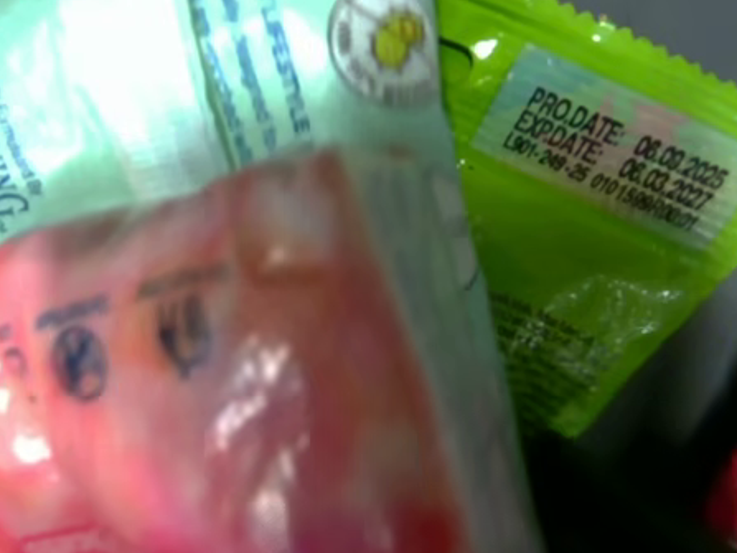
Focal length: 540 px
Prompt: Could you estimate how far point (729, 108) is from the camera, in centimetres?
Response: 9 centimetres

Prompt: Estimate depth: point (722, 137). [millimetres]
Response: 88 millimetres

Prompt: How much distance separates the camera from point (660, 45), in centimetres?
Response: 9 centimetres

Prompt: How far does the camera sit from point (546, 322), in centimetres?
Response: 8 centimetres

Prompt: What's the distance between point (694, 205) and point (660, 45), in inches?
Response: 1 inch

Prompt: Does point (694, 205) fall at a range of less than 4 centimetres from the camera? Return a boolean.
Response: false

